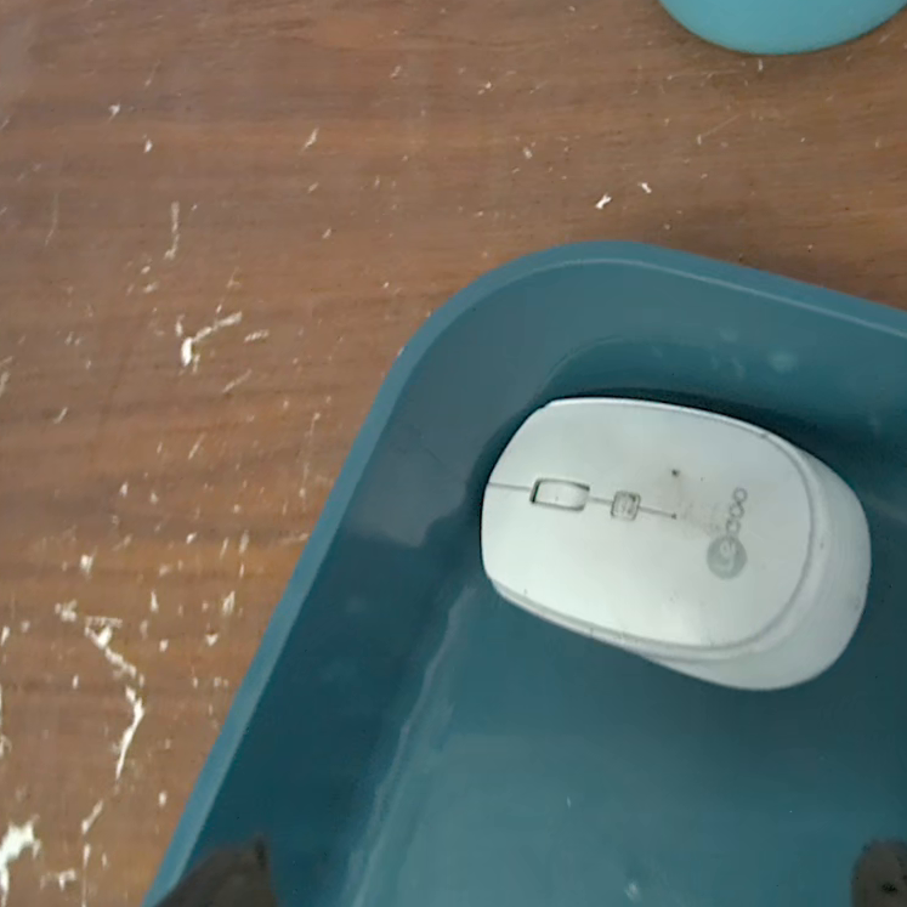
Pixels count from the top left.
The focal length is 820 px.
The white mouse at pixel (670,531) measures 57 mm across.
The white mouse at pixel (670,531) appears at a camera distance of 191 mm.
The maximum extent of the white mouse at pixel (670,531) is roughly 96 mm.
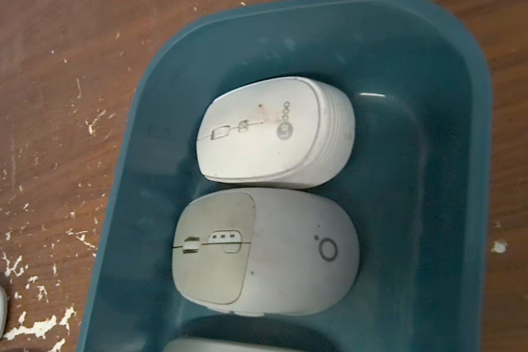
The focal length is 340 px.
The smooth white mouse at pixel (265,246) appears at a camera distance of 168 mm.
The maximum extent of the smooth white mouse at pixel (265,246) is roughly 104 mm.
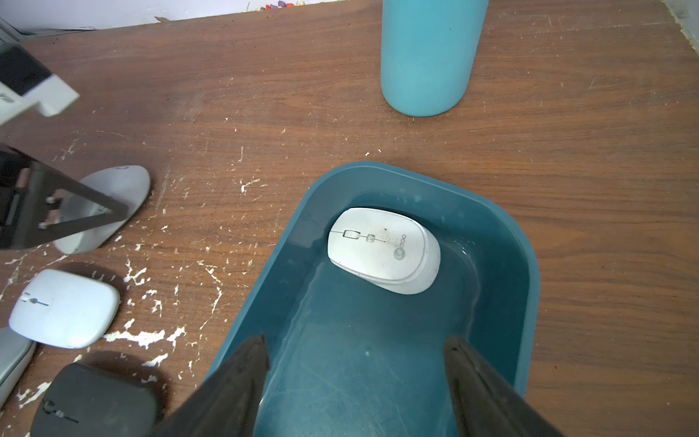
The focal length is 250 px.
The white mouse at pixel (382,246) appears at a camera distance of 198 mm.
